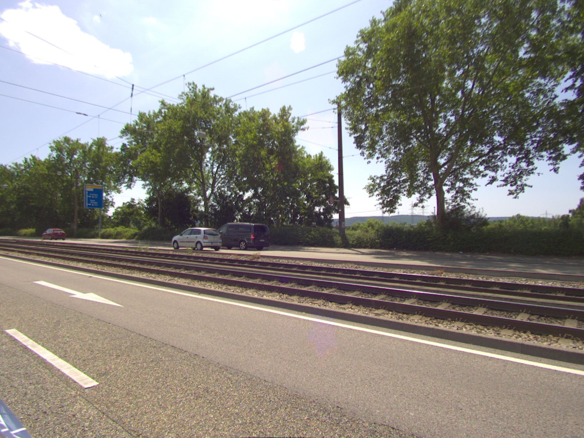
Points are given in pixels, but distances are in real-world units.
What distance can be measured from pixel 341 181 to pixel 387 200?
3.93 metres

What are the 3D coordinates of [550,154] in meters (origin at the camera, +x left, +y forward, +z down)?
(-15.72, 22.86, -3.83)

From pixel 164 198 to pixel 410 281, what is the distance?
4337 centimetres

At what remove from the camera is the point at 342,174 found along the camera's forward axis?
95.6ft

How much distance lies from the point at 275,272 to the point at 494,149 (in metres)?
18.9

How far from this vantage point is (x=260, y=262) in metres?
15.8

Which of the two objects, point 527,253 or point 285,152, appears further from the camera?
point 285,152

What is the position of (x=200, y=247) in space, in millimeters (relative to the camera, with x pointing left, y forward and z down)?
(5742, 22512, 1714)

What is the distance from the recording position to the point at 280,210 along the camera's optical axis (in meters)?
34.3

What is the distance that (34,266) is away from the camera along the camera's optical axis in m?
14.7

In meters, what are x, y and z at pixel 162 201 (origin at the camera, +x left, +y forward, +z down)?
(17.34, 47.96, -2.28)

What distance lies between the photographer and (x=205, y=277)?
10199 millimetres

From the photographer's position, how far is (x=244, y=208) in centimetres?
4181

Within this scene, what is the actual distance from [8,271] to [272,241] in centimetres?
1406

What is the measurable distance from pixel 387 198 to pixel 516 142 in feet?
28.4

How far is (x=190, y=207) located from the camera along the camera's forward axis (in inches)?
1768

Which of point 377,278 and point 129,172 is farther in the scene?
point 129,172

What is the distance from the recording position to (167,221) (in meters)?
51.2

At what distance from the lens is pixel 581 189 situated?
939 inches

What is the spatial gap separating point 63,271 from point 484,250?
2199cm

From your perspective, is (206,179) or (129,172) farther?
(206,179)

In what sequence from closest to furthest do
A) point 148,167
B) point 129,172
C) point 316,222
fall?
point 148,167
point 316,222
point 129,172

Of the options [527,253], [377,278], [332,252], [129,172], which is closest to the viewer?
[377,278]
